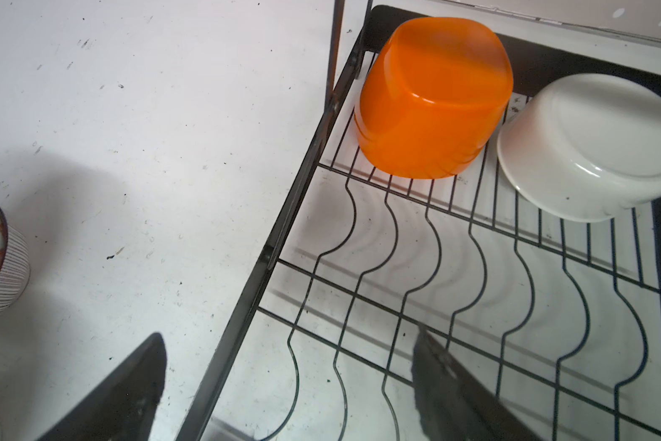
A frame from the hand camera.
For the orange bowl at <433, 97> to get to the white bowl at <596, 146>, it must be dragged across the image to the right.
The vertical direction in the image that takes the gripper away from the orange bowl at <433, 97> is down.
